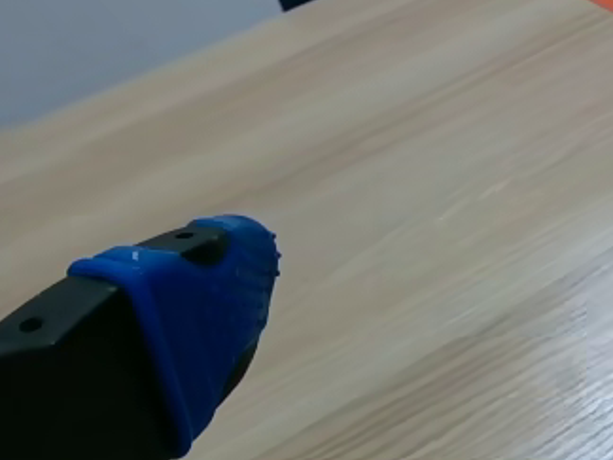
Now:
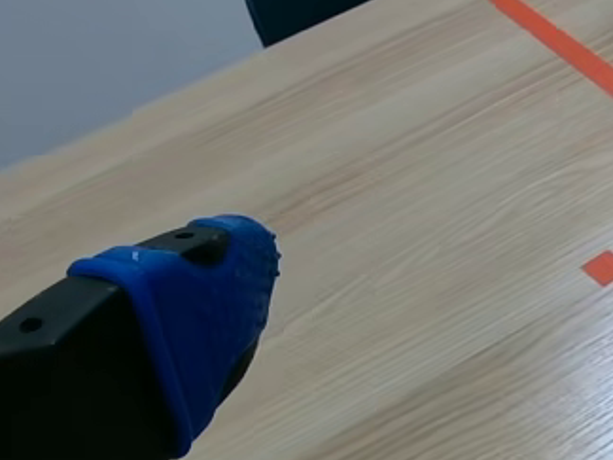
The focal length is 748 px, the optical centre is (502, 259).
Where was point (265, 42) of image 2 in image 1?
[285, 6]
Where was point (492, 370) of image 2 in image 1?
[585, 289]
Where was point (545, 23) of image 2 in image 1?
out of view
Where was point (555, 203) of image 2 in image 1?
out of view
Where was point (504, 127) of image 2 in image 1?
[557, 71]
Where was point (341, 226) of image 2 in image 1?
[397, 165]
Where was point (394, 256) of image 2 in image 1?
[460, 190]
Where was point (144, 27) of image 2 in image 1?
[121, 34]
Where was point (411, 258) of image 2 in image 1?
[478, 191]
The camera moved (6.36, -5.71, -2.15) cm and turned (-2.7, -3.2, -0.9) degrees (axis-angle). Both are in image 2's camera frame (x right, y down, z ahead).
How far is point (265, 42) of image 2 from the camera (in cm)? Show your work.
Match in image 1: (285, 6)
Lens distortion: small
Without the rotation = (285, 6) rotated by (2.7, 3.2, 0.9) degrees = (331, -33)
Disparity in y = -33 - 42 = -75 px
Pixels from centre = -33 - 259 = -292 px
Depth = (focal length × move down - pixels from centre × move ahead) / disparity = (748 × (-5.71) - (-292) × (-2.15)) / (-75) = (-4271.08 - 627.8) / (-75) = -4898.88 / (-75) = 65.3 cm
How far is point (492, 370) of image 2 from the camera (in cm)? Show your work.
Match in image 1: (585, 289)
Lens distortion: small
Without the rotation = (585, 289) rotated by (2.7, 3.2, 0.9) degrees = (627, 255)
Disparity in x = 627 - 492 = 135 px
Pixels from centre = 627 - 502 = 125 px
Depth = (focal length × move right - pixels from centre × move ahead) / disparity = (748 × 6.36 - 125 × (-2.15)) / 135 = (4757.28 - (-268.75)) / 135 = 5026.03 / 135 = 37.2 cm
